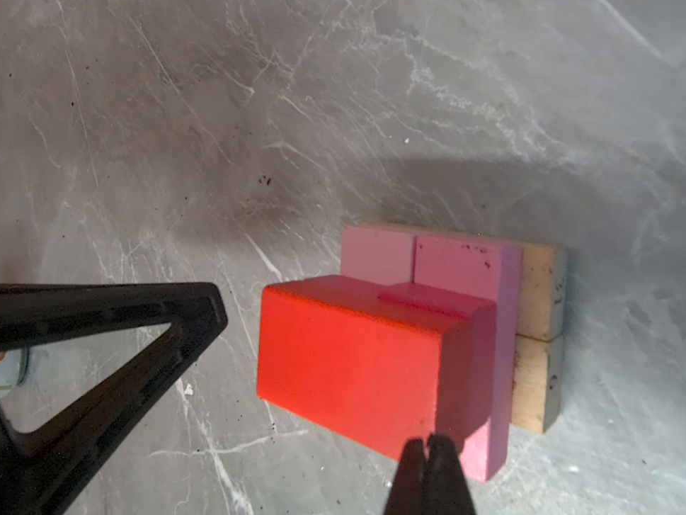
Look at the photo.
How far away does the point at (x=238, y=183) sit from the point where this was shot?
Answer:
Close to 252 millimeters.
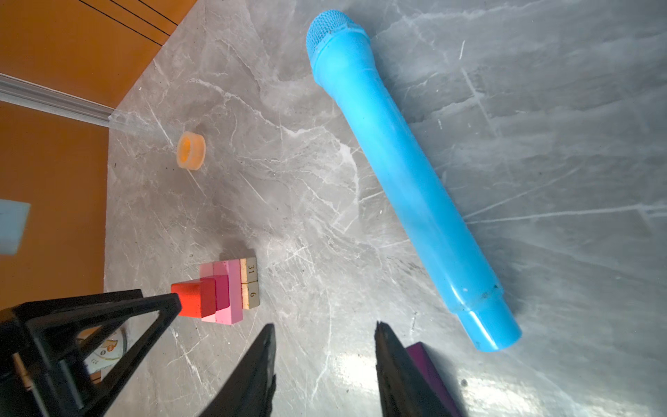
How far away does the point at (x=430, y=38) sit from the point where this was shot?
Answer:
Close to 172 millimeters.
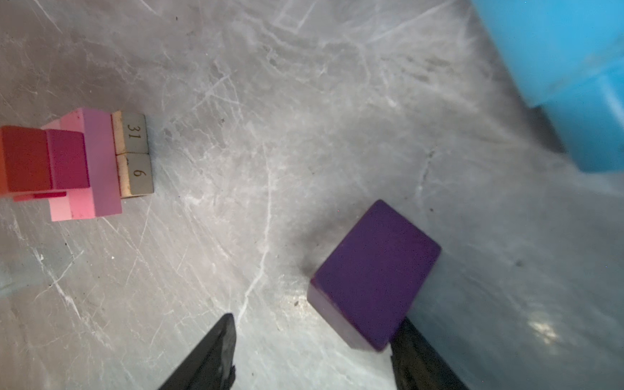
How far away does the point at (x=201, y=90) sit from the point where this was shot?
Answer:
Close to 136 millimeters.
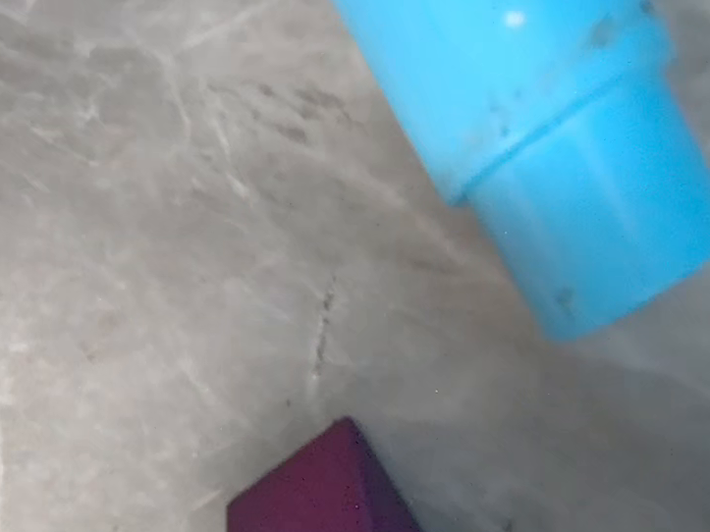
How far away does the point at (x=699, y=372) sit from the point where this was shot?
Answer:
Close to 91 millimeters.
